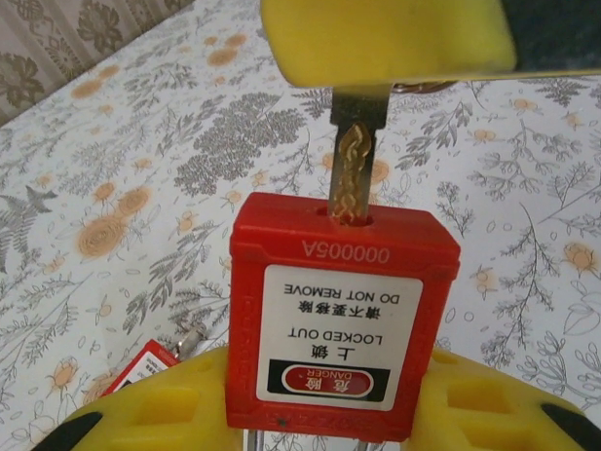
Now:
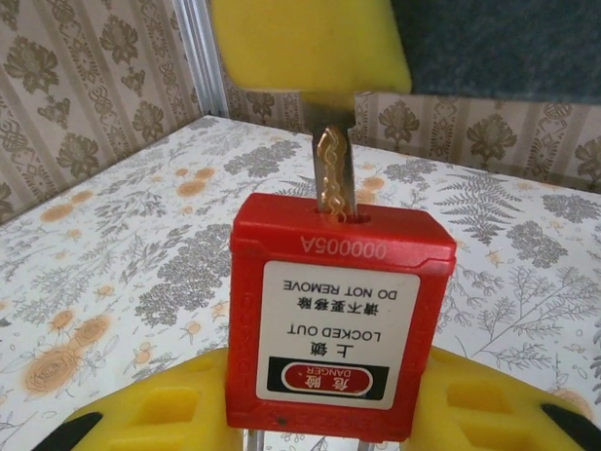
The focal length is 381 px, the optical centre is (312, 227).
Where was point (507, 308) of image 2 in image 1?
[584, 174]
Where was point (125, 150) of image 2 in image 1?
[148, 21]
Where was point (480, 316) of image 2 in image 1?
[551, 182]
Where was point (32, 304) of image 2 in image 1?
[75, 177]
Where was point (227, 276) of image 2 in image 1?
[266, 145]
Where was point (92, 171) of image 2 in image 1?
[116, 46]
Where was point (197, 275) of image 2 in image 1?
[234, 145]
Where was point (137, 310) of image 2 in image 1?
[176, 181]
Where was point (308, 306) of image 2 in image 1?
moved
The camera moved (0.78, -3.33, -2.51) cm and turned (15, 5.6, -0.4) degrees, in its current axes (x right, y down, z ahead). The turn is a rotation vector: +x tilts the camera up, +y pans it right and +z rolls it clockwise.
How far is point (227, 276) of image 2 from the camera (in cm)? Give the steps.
Same point in image 1: (266, 145)
Lens distortion: small
With the camera's turn undone = (266, 145) rotated by (-15, -5.6, 0.4) degrees = (229, 245)
Shift in y = 245 - 276 = -31 px
Pixels from centre = 245 - 227 = 18 px
Depth = (focal length * move down - pixels from centre * move ahead) / shift = (381 * (-3.33) - 18 * (-2.51)) / (-31) = (-1268.73 - (-45.18)) / (-31) = -1223.55 / (-31) = 39.5 cm
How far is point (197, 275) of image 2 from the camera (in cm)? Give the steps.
Same point in image 1: (234, 145)
Lens distortion: small
With the camera's turn undone = (234, 145) rotated by (-15, -5.6, 0.4) degrees = (196, 245)
Shift in y = 245 - 275 = -30 px
Pixels from centre = 245 - 227 = 18 px
Depth = (focal length * move down - pixels from centre * move ahead) / shift = (381 * (-3.33) - 18 * (-2.51)) / (-30) = (-1268.73 - (-45.18)) / (-30) = -1223.55 / (-30) = 40.8 cm
